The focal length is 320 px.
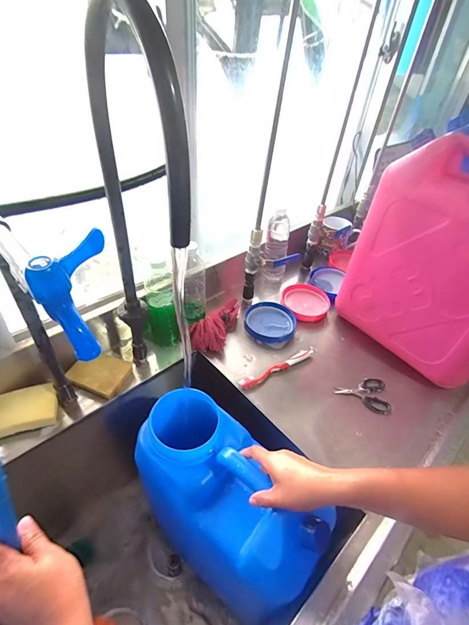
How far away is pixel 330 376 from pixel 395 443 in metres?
0.167

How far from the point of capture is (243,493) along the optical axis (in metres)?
0.496

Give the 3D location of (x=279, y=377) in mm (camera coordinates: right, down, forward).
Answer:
(93, 132, 661)

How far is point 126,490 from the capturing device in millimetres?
782

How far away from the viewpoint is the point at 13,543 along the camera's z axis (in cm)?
32.4

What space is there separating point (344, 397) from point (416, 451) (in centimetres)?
14.7

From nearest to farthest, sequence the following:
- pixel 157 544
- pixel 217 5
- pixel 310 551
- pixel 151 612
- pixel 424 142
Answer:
pixel 310 551 → pixel 424 142 → pixel 151 612 → pixel 157 544 → pixel 217 5

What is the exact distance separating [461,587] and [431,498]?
0.137 m

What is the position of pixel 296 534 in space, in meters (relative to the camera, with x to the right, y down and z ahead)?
(0.081, 0.291, 0.425)

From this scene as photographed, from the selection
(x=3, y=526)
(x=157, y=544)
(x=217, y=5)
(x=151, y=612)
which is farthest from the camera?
(x=217, y=5)

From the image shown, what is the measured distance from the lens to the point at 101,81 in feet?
1.120

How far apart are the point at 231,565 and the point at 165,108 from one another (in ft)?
1.817

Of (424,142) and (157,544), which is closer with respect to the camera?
(424,142)

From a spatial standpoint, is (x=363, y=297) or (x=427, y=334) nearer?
(x=427, y=334)

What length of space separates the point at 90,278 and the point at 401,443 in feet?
2.324

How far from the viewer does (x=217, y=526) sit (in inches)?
18.57

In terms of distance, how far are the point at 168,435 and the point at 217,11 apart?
250.4 centimetres

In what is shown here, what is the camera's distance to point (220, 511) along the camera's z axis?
1.582 ft

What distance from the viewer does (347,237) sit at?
3.219 ft

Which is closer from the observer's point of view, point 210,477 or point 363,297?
point 210,477

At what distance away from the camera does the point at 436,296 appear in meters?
0.582

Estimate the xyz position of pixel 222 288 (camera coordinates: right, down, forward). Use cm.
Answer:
(-3.1, -6.4, 85.9)

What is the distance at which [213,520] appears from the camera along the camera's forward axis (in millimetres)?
474
